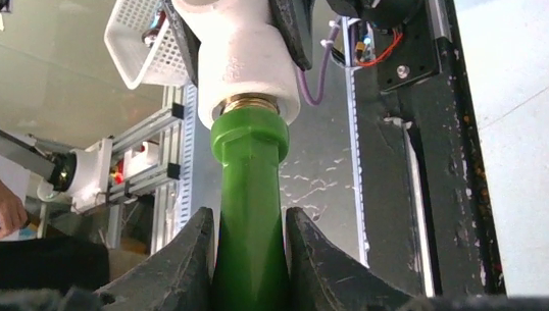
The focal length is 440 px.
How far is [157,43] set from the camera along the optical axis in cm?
76.2

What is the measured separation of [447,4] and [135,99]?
149.4 cm

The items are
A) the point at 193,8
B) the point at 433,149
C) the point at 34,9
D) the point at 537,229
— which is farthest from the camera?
the point at 34,9

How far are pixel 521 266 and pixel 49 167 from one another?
2.933 feet

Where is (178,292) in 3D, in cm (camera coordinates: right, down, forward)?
(-1.7, 2.4, 7.7)

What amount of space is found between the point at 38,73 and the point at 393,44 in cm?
144.8

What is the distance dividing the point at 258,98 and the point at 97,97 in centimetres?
173.9

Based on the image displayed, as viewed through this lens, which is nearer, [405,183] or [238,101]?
[238,101]

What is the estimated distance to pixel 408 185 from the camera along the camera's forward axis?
1.544ft

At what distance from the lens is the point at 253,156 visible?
0.14 meters

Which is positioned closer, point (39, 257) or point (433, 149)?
point (433, 149)

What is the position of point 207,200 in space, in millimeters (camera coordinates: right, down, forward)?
(-112, 75, 725)

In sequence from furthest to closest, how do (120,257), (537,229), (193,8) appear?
(120,257) → (537,229) → (193,8)

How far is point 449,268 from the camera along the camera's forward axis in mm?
421

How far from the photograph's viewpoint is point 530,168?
15.57 inches

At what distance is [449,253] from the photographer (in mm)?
425

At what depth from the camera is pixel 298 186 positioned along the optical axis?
22.94 inches

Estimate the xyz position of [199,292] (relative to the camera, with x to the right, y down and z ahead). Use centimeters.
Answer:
(-1.6, 2.9, 9.3)

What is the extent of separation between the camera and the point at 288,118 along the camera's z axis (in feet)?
0.53

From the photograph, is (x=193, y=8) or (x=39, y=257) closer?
(x=193, y=8)

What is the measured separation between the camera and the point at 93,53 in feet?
4.90

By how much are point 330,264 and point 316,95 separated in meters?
0.52

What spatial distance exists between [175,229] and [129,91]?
1084 mm
